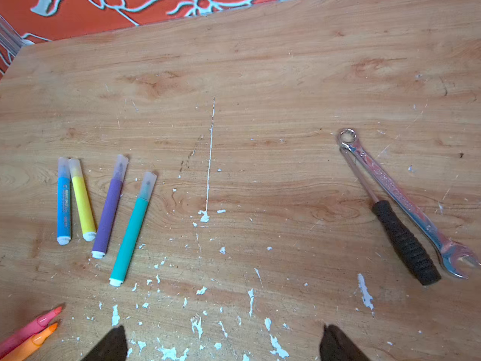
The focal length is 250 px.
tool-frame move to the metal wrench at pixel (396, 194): Right by 6.7 inches, down by 1.0 inches, forward by 6.2 inches
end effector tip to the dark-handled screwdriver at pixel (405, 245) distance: 7.8 inches
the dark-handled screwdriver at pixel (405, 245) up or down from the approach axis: Down
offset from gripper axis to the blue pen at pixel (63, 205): Left by 8.6 inches, down by 3.3 inches
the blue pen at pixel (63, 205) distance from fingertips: 13.4 inches
